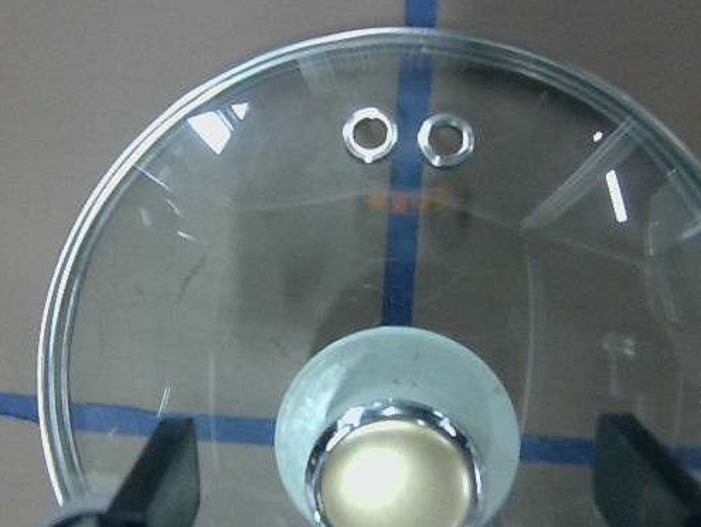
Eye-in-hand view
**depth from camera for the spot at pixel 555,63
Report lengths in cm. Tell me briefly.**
Maybe 21.0cm.

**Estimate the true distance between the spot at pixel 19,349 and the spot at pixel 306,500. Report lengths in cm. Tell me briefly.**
~12.8cm

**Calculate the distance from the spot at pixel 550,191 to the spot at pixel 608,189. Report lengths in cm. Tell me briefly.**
Around 1.8cm, point to point.

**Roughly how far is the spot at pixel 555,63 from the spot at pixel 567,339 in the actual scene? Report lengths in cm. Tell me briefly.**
9.0cm or so.

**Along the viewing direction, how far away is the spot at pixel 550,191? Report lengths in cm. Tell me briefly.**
About 21.6cm from the camera.

